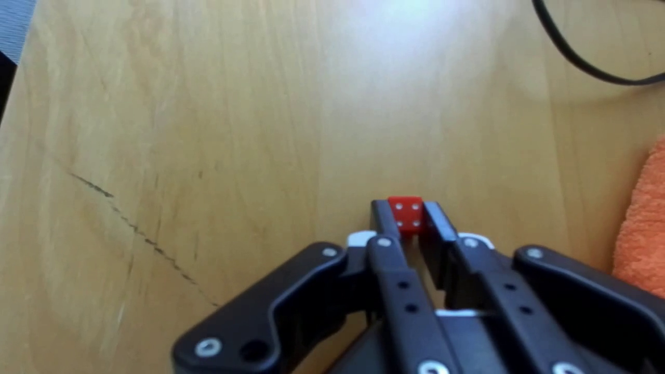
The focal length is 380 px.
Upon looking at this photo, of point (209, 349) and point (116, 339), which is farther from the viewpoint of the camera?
point (116, 339)

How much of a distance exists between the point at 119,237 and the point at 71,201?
0.027 metres

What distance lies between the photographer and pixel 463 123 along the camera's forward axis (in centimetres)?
19.7

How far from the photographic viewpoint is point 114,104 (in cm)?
18.0

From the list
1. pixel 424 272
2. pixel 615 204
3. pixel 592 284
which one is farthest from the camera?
pixel 615 204

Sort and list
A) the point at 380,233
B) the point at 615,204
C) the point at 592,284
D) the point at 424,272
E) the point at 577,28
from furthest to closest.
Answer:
the point at 577,28 → the point at 615,204 → the point at 424,272 → the point at 380,233 → the point at 592,284

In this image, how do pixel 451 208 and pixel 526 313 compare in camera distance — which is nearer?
pixel 526 313

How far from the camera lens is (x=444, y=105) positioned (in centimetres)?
19.9

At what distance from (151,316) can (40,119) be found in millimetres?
104

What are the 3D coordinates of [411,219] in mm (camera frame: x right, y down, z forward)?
(33, 14, 165)

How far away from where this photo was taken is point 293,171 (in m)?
0.181

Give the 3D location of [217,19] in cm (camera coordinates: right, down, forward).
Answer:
(-6.1, -8.8, 19.8)

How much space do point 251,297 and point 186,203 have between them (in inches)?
3.49

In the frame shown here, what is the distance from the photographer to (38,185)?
16.7 cm

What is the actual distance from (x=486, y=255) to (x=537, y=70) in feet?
0.459

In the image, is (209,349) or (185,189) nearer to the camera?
(209,349)

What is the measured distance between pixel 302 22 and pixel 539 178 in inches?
5.80

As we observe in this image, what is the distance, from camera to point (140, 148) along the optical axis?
0.176 meters

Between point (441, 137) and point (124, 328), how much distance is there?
167 millimetres

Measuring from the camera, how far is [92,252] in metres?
0.162

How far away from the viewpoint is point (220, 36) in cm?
19.6

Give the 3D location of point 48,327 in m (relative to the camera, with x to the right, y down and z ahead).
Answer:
(-0.115, 0.056, 0.153)

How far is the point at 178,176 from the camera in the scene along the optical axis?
17.4 centimetres
